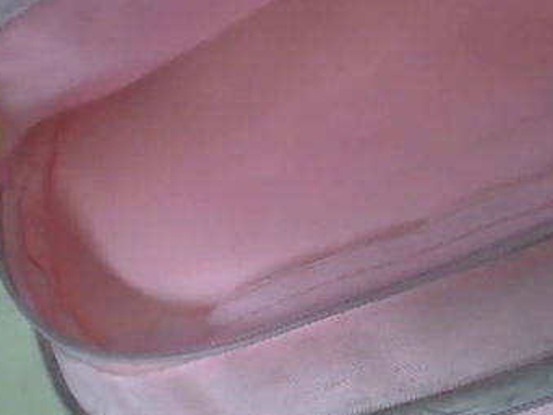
depth of pixel (x=244, y=255)
No need to be exact. Answer: 16 cm
If I'm looking through this camera, how far away is pixel (x=531, y=389)? No need to be exact. Answer: 13 cm
How far would I have to move to get from pixel (x=534, y=323) to pixel (x=244, y=255) in a straight line? No need to be exact. Answer: 7 cm
Find the depth of pixel (x=435, y=360). No need to be exact. Answer: 13 cm
Guess how far pixel (x=534, y=323) is from the lens. No need to be exact. Answer: 13 cm
So how far is pixel (x=531, y=389) from pixel (x=472, y=396)? No need to be exact. Answer: 1 cm
